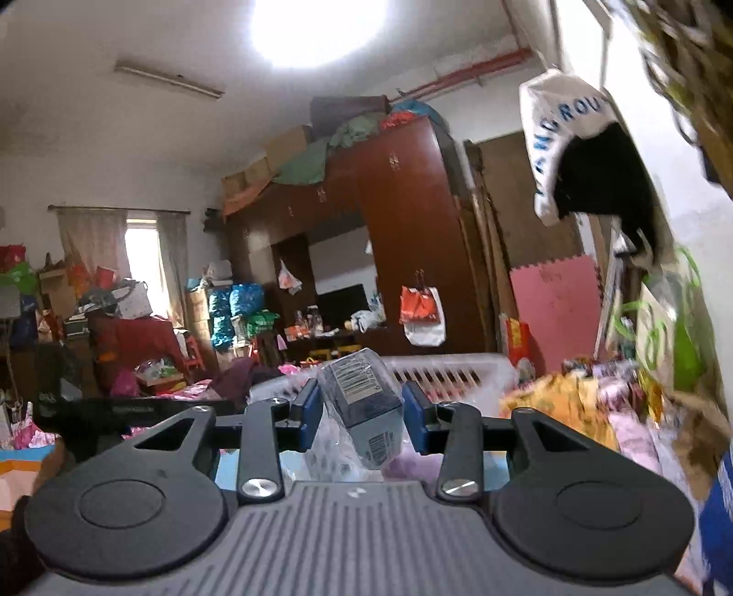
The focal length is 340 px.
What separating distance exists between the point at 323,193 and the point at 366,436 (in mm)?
3147

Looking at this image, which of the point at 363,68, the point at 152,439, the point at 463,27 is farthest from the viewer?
the point at 363,68

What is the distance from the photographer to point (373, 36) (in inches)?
90.40

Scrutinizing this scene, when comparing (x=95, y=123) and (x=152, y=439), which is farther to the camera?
(x=95, y=123)

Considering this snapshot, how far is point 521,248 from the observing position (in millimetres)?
2639

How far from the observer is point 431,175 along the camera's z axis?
97.62 inches

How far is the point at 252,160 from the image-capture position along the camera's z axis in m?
3.870

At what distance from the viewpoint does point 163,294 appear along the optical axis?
3.501 m

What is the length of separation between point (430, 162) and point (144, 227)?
3271 mm

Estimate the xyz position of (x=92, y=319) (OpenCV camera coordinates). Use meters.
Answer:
(-2.461, 0.113, 2.405)

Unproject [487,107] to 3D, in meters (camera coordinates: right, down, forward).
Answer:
(1.165, -1.870, 2.657)

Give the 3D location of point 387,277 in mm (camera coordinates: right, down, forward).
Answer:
(202, -246, 2790)

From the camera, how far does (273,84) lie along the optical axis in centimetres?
274.4

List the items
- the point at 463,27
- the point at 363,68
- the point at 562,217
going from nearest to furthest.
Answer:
1. the point at 562,217
2. the point at 463,27
3. the point at 363,68

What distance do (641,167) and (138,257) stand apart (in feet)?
14.253

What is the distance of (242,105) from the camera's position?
2939 millimetres

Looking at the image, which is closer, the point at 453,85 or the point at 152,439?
the point at 152,439

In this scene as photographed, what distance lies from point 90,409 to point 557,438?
292mm

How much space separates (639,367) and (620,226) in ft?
1.675

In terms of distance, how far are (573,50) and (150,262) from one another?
4.267 m

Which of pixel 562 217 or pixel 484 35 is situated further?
pixel 484 35

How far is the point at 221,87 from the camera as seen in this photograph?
2574 mm

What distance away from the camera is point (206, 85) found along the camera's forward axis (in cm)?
247.7
